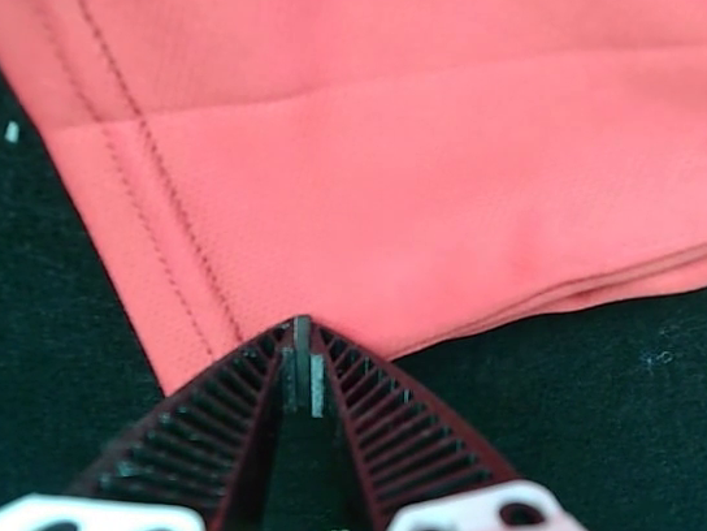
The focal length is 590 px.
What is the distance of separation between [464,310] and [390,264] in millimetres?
20

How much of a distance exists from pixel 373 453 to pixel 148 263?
68mm

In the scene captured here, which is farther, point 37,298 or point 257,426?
point 37,298

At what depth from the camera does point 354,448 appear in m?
0.093

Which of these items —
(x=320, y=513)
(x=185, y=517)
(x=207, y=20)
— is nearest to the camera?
(x=185, y=517)

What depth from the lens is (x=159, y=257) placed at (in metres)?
0.130

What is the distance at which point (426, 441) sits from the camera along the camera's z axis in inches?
3.69

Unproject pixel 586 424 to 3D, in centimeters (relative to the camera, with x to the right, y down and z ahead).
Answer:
(6.9, 4.7, 17.7)

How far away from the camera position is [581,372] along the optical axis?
16.8 centimetres

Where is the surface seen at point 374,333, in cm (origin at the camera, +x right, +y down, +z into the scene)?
(0.5, 1.6, 13.7)

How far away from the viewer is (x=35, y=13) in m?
0.116

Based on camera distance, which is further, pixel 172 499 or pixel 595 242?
pixel 595 242

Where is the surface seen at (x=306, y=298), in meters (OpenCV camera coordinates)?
(-0.011, 0.008, 0.135)

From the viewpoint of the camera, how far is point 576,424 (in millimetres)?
176

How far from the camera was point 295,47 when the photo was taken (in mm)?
127

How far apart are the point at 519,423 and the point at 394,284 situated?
69 millimetres

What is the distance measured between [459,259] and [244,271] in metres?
0.050

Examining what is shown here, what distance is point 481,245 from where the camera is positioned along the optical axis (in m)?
0.139

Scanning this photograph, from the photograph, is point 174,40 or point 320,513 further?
point 320,513

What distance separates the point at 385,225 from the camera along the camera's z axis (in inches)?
5.39

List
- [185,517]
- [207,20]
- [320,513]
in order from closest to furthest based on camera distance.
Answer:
[185,517], [207,20], [320,513]

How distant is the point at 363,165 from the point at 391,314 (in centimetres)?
3.5

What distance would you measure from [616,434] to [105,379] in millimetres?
146
